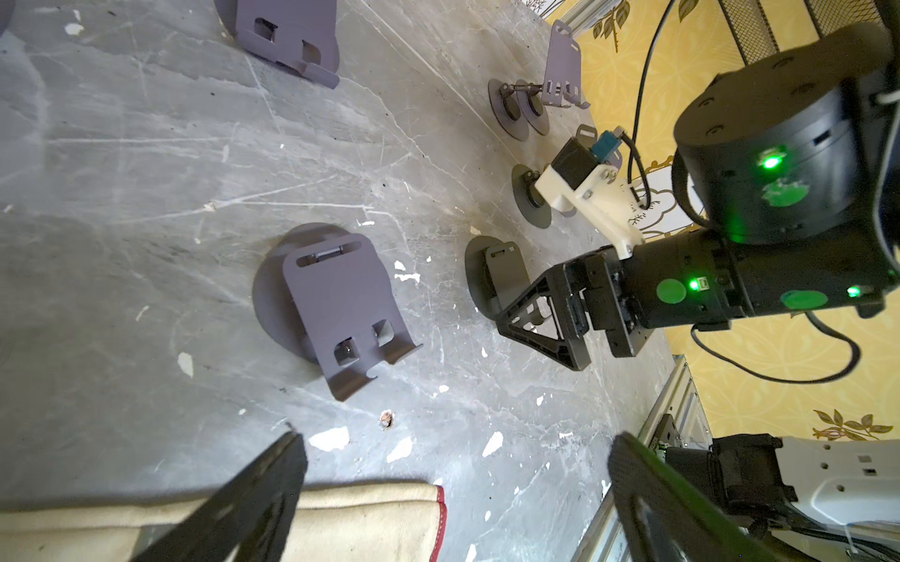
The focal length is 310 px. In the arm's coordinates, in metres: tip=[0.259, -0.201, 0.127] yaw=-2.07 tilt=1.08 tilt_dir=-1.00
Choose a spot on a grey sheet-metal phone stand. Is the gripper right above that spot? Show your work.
Grey sheet-metal phone stand: at (323, 297)
Where the gripper would land: (313, 437)
Offset right in the image ≈ -0.013 m, ignoring height (the point only appears right of the landing spot because of the viewpoint)
Offset up in the image ≈ 0.068 m
Image right, in the arm's axes = (cos(yaw), sin(yaw)) = (cos(-2.07), sin(-2.07)) = (-0.479, -0.878)
Image up, in the arm's axes = (-sin(yaw), cos(yaw)) = (0.878, -0.479)
Move = offset right · image right + offset up · image up = -0.013 · (-0.479, -0.878) + 0.068 · (0.878, -0.479) = (0.066, -0.021) m
New position = tip + move = (0.259, -0.201) + (0.066, -0.021) = (0.325, -0.222) m
Length of the move = √(0.066² + (-0.021)²) = 0.069 m
Lined up (within 0.02 m)? 0.069 ≥ 0.02, so no
